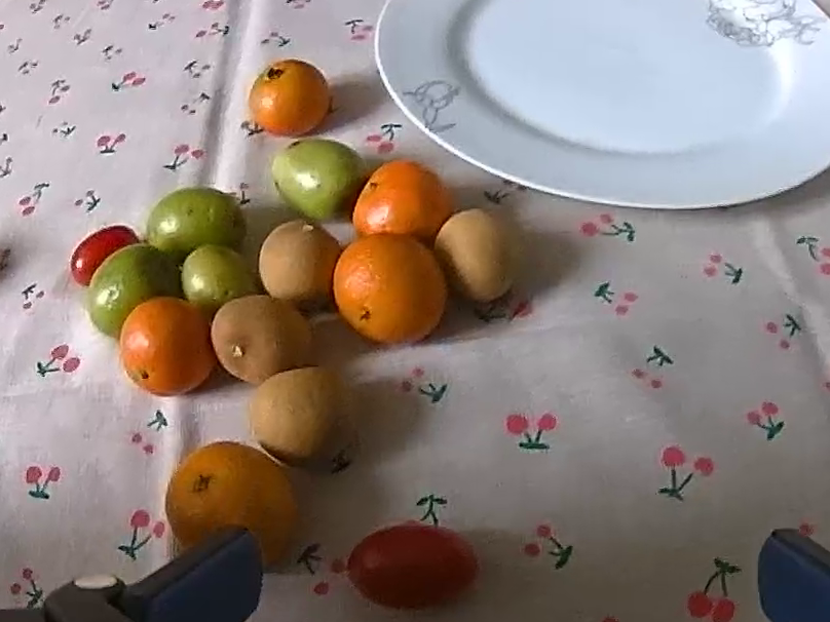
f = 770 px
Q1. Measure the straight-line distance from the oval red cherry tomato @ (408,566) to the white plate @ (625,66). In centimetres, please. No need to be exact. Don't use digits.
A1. Twenty-two centimetres

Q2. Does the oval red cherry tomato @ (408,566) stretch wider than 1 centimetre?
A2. Yes

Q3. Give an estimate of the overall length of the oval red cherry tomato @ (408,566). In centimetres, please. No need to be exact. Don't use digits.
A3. Three centimetres

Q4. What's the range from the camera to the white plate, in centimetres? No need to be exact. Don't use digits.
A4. Thirty centimetres

